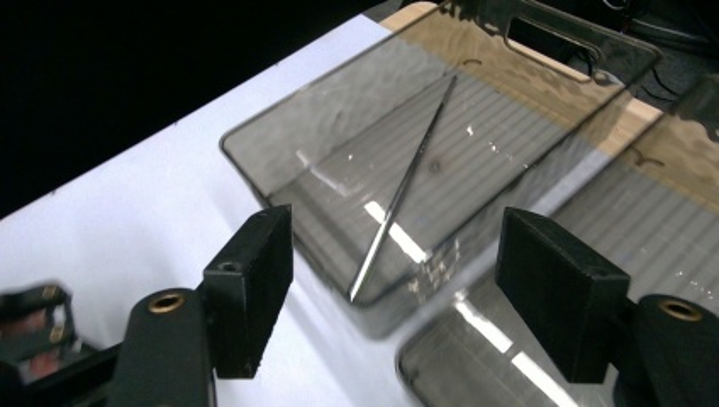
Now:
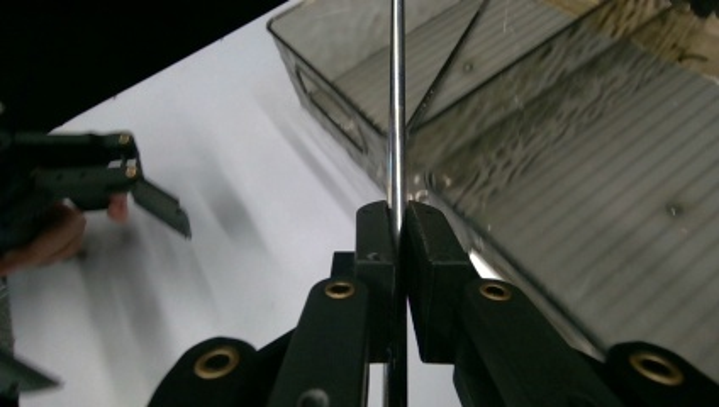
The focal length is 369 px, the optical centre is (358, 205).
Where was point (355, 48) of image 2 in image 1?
[317, 145]
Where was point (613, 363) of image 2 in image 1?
on the gripper
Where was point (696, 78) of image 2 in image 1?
[656, 185]
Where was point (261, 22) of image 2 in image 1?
[219, 104]
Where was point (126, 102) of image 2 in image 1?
[67, 197]
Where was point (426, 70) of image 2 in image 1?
[392, 168]
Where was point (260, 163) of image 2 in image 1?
hidden
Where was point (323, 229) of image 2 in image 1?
[287, 365]
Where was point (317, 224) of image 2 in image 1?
[281, 358]
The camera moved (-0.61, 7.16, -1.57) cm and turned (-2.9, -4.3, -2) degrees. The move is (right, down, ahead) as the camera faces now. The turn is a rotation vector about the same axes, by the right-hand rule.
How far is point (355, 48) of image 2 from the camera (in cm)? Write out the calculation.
In image 1: (317, 145)
Lens distortion: small
Corrected for the turn = (317, 145) rotated by (2.9, 4.3, 2) degrees = (347, 125)
Disparity in y = 125 - 48 = 77 px
Pixels from centre = 125 - 205 = -80 px
Depth = (focal length * move down - pixels from centre * move ahead) / disparity = (369 * 7.16 - (-80) * (-1.57)) / 77 = (2642.04 - 125.6) / 77 = 2516.44 / 77 = 32.7 cm
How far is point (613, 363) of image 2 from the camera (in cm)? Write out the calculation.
In image 1: it moves with the camera, so can't triangulate
Estimated depth ≈ 5.6 cm
